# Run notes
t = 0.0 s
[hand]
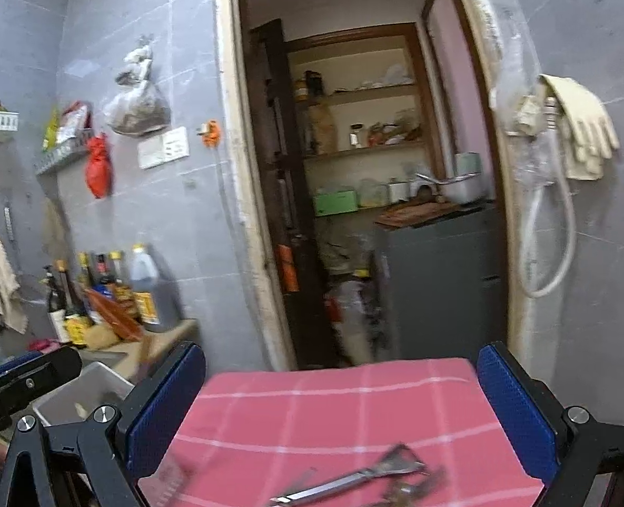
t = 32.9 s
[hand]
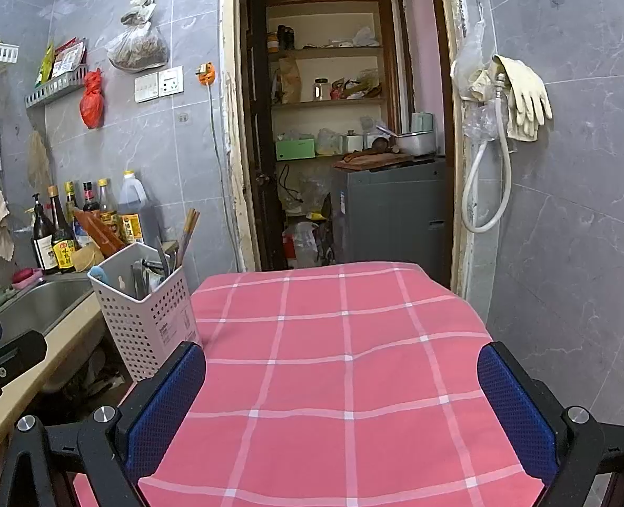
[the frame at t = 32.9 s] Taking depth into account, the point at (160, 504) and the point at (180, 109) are 963 mm apart.
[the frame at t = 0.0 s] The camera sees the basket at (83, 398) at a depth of 278 mm.
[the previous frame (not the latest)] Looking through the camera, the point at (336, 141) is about 2065 mm away.
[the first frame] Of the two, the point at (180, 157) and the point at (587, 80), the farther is the point at (180, 157).
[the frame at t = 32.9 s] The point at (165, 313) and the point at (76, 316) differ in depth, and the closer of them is the point at (165, 313).
